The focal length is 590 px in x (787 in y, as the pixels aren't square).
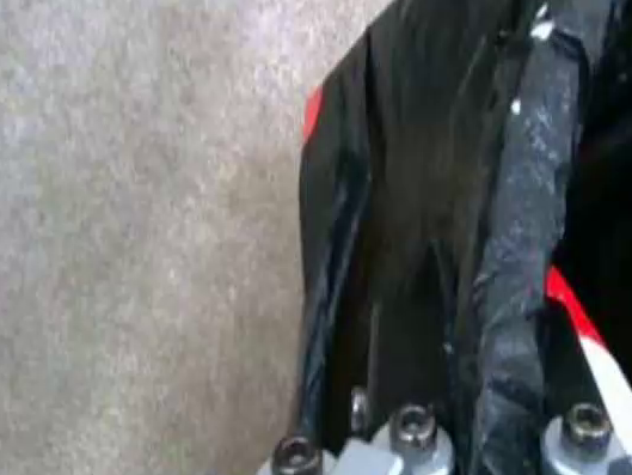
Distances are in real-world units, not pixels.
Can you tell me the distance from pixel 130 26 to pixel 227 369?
189mm

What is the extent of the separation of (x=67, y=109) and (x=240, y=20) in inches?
5.16

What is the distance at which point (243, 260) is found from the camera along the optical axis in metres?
0.397

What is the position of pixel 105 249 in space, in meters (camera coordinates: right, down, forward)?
(-0.123, 0.006, 0.373)

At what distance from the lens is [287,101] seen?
446 millimetres

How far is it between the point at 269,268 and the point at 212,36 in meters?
0.138

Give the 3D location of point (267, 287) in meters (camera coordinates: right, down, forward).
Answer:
(-0.030, 0.025, 0.395)

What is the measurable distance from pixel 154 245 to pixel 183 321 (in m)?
0.040

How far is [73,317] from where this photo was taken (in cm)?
35.6

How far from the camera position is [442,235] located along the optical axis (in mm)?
123

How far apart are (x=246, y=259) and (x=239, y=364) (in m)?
0.054

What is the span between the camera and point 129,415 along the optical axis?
347mm

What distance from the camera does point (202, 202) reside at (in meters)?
0.401

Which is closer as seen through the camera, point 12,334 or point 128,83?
point 12,334

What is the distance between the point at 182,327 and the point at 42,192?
0.099 meters

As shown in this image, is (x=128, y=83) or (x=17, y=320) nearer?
(x=17, y=320)

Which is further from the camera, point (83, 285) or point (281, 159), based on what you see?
point (281, 159)

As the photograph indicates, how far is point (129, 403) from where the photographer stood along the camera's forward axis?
0.349 metres

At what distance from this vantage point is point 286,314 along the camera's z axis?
1.288ft

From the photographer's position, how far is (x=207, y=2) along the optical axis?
0.452 metres

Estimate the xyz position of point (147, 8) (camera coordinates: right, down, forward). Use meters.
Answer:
(-0.113, -0.118, 0.435)
